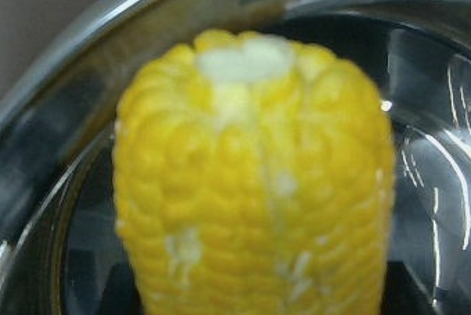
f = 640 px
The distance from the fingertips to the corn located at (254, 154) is 0.060 m.
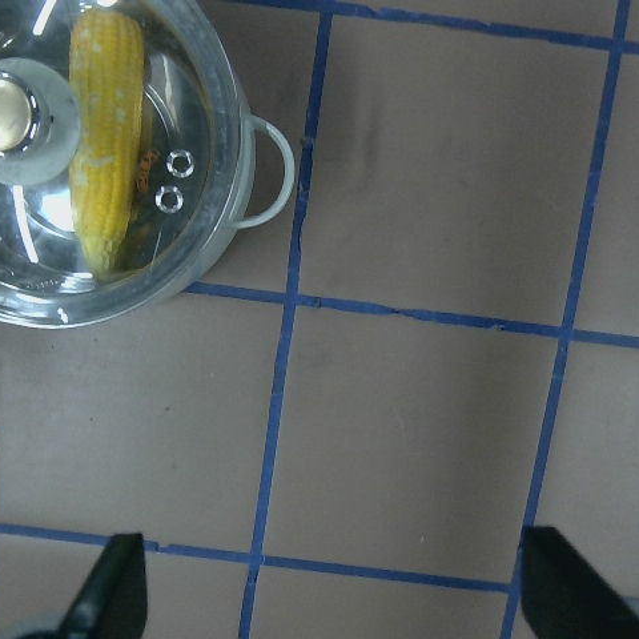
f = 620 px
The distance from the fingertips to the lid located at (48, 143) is 0.276 m.
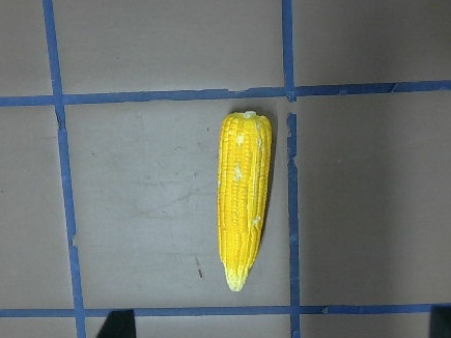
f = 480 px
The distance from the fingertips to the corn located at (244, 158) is 0.289 m.
